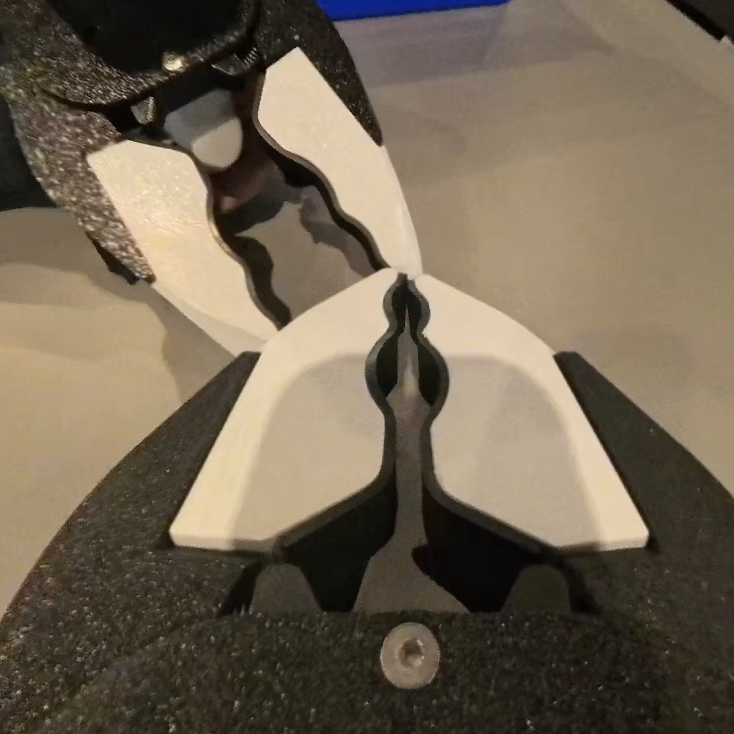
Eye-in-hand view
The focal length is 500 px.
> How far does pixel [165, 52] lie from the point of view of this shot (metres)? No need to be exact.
Looks like 0.14 metres.
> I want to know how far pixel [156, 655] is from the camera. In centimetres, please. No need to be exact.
Roughly 5 centimetres from the viewpoint.
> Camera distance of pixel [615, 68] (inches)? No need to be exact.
The depth is 12 inches.
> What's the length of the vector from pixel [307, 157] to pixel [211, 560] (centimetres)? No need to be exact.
approx 13 centimetres
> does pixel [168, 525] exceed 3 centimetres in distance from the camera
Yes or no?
Yes.
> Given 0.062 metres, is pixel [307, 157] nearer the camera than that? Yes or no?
No.
